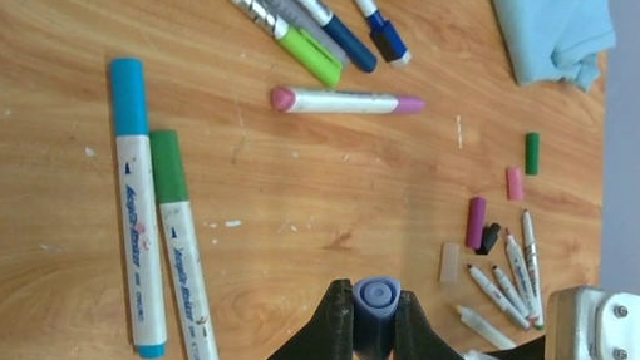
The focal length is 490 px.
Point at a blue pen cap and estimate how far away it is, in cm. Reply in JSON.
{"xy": [128, 95], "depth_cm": 19.4}
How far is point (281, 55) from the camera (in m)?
0.260
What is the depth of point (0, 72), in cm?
16.9
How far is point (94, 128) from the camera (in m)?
0.193
